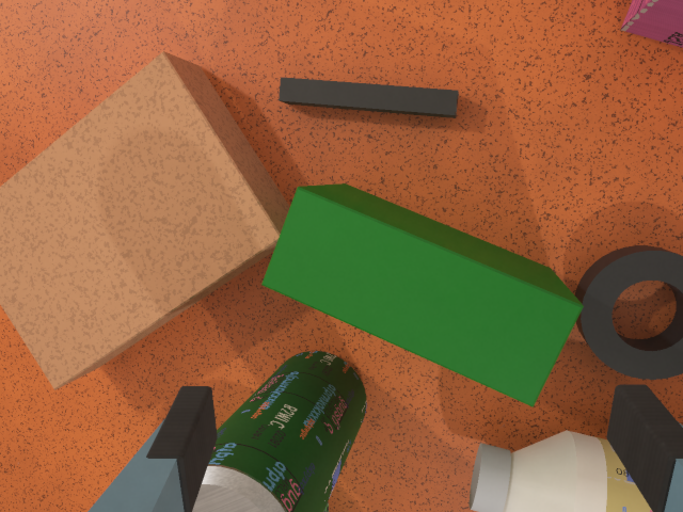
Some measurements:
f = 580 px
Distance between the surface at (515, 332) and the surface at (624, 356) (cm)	8.9
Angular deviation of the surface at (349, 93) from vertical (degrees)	90
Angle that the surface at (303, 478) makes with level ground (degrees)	90
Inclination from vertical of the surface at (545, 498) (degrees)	49
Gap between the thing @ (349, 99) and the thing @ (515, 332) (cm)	3.7
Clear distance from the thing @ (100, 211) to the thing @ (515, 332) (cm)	1.1
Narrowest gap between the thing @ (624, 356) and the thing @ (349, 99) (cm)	9.5
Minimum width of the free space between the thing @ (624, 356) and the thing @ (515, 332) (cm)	1.5
